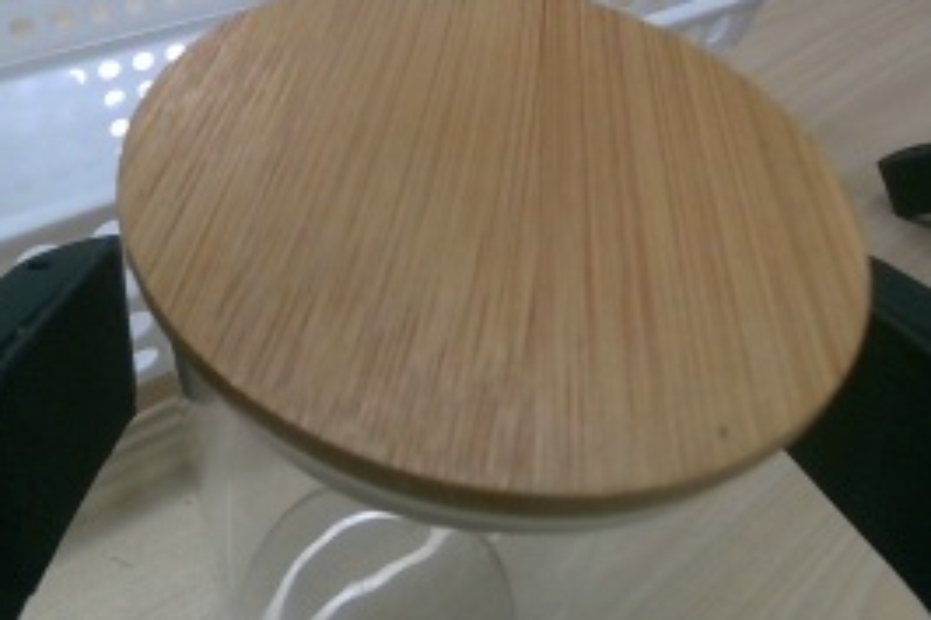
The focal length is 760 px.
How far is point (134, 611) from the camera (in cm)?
15.7
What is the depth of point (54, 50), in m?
0.284
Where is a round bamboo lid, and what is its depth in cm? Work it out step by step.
Pixel: (491, 239)
Edge pixels: (120, 183), (866, 307)
Size in the image = sqrt((866 - 120)^2 + (307 - 183)^2) = 756 px
Physical size: about 5.5 cm
Depth = focal length * physical size / size in the image = 760 * 5.5 / 756 = 5.5 cm
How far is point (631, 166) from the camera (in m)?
0.062
